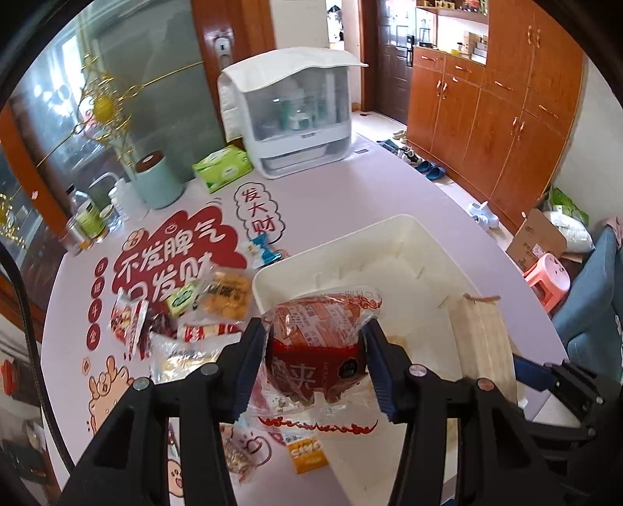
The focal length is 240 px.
### How far off is point x=361, y=170 from whoever took this picture? Tell me briefly.
Its depth is about 550 millimetres.

### Estimate depth: point x=474, y=124. Tell me briefly.
Looks like 1204 millimetres.

### Please identify which of point x=423, y=232 and point x=283, y=406 is nearest the camera. Tell me briefly.
It looks like point x=283, y=406 is nearer.

### 200 millimetres: is point x=206, y=258 farther than that from the camera?
Yes.

### Point x=490, y=151 is less than 2000 millimetres from camera, true?
Yes.

### How far from the camera would you say point x=145, y=323 is? Tell me briefly.
I'd estimate 327 millimetres.

